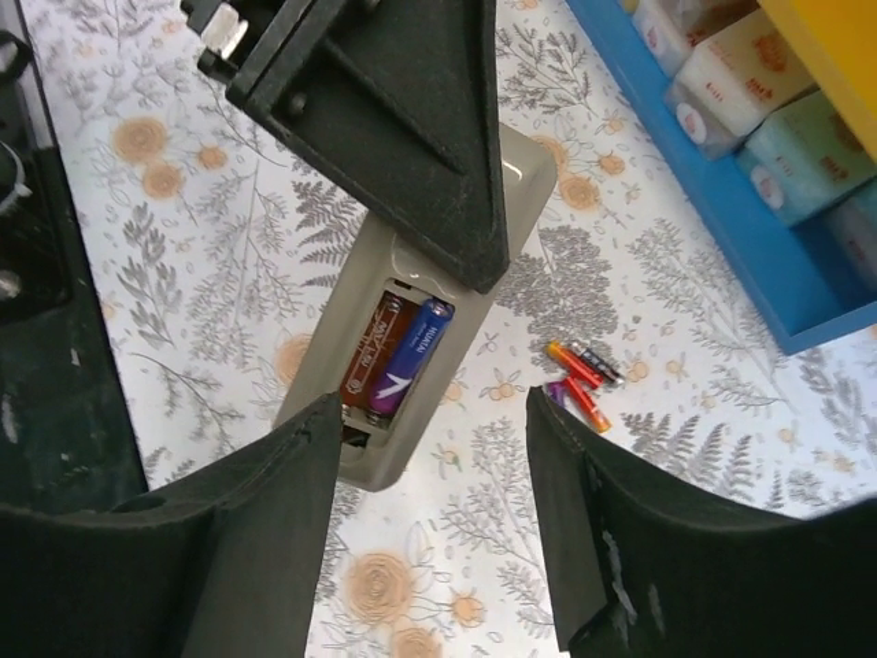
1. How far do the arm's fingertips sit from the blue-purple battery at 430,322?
~0.029 m
